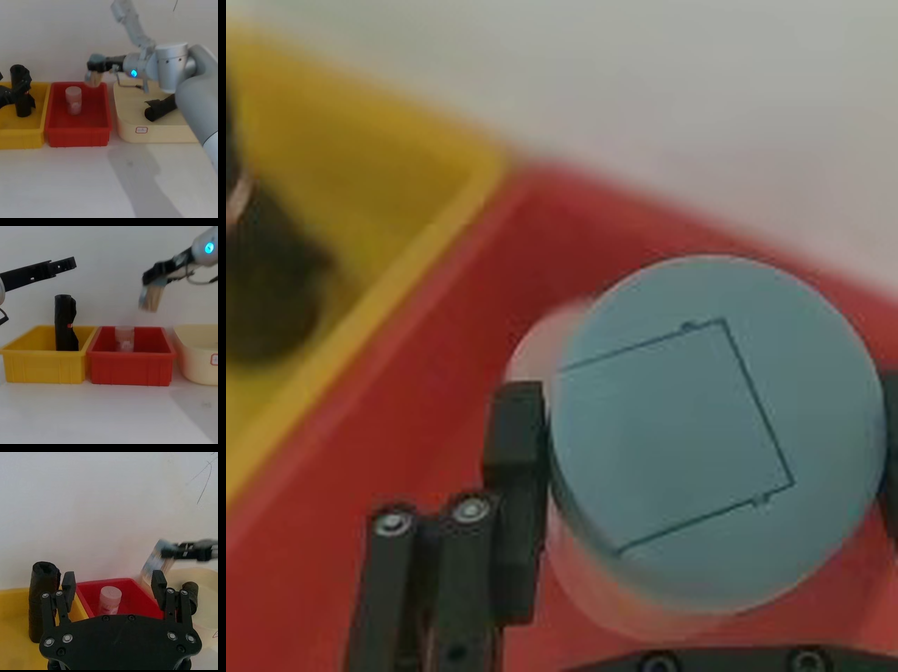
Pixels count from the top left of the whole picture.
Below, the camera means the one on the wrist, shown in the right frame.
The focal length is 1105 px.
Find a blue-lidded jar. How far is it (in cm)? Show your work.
Position in the image: (695, 449)
Endpoints: (702, 255), (735, 610)
Apparent span = √((735 - 702)² + (610 - 255)²) = 357 px
Actual span ≈ 5.3 cm
Distance = focal length · actual span / apparent span = 1105 · 5.3 / 357 = 16.4 cm
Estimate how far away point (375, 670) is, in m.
0.129
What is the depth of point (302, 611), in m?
0.345
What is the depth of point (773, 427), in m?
0.163
